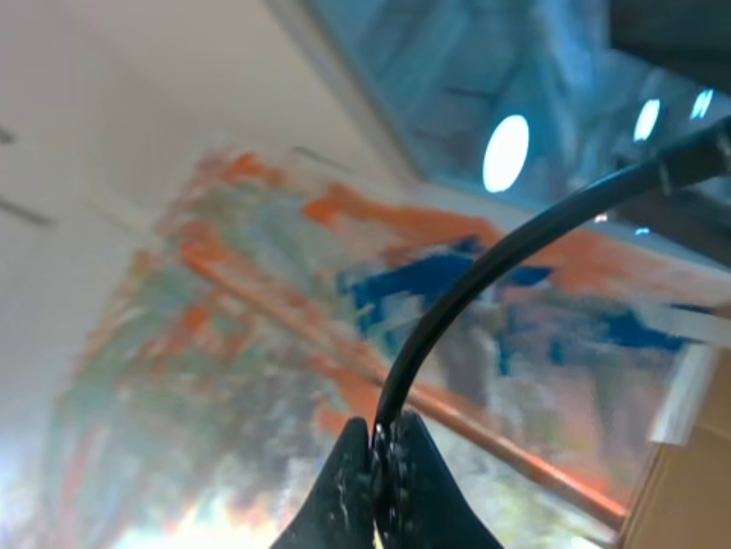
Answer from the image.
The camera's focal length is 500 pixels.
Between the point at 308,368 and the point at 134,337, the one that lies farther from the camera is the point at 134,337.
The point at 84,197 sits seventy-four inches from the camera.
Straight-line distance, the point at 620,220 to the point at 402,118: twenty-one inches.
